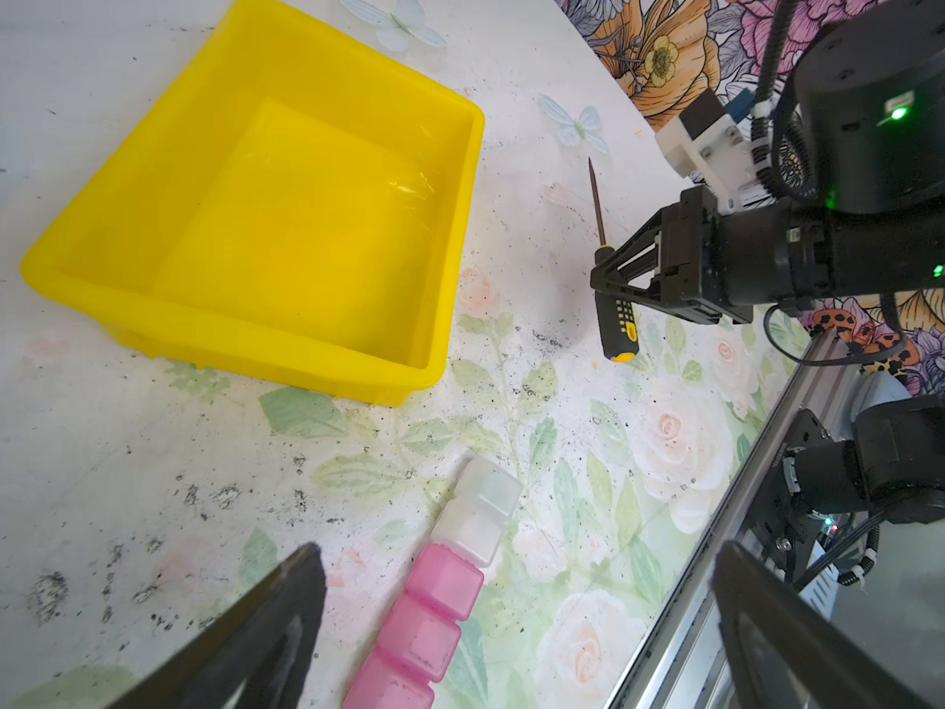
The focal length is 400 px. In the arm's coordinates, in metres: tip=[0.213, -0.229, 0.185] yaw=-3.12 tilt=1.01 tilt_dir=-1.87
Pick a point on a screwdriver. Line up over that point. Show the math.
Screwdriver: pixel (616, 314)
Spot straight below the gripper: (399, 563)
Gap right in the picture ~ 0.135 m
Gap up in the picture ~ 0.161 m
Picture right, in the arm's axes = (cos(yaw), sin(yaw)) = (cos(-3.12), sin(-3.12)) = (-1.000, -0.022)
Picture up, in the arm's axes = (-sin(yaw), cos(yaw)) = (0.022, -1.000)
Move = gap right * picture right + gap up * picture up = 0.135 * (-1.000, -0.022) + 0.161 * (0.022, -1.000) = (-0.131, -0.164) m
Goal = tip + move = (0.213, -0.229) + (-0.131, -0.164) = (0.082, -0.393) m
Length of the move = sqrt((-0.131)**2 + (-0.164)**2) = 0.210 m
Lined up before moving (within 0.02 m)? 0.210 >= 0.02, so no
